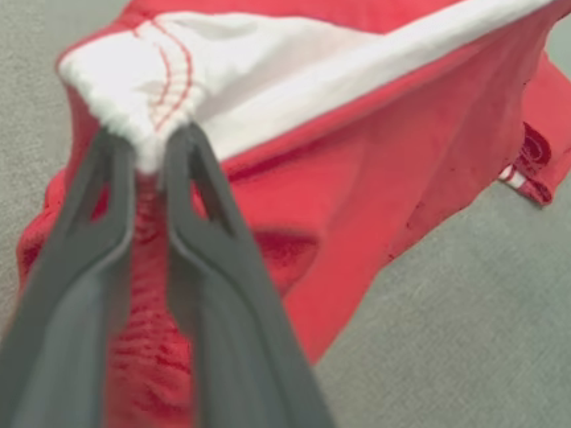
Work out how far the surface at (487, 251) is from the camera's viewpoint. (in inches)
18 inches
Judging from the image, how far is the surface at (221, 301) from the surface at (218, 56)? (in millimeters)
48 millimeters
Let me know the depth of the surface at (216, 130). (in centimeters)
11 centimeters
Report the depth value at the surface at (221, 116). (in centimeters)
11 centimeters
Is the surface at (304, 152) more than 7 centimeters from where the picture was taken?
Yep
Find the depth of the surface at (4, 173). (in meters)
0.30 meters
